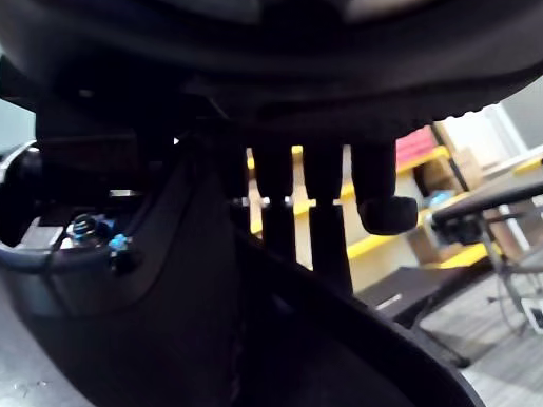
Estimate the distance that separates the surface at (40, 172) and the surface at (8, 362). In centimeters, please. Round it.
About 14 centimeters apart.
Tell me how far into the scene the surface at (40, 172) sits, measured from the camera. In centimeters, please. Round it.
Approximately 7 centimeters.
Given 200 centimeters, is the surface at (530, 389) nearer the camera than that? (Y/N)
Y.
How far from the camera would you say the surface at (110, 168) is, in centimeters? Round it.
That's 7 centimeters.
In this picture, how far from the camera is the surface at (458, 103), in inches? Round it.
It's about 3 inches away.
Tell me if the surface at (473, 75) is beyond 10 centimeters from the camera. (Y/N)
N.
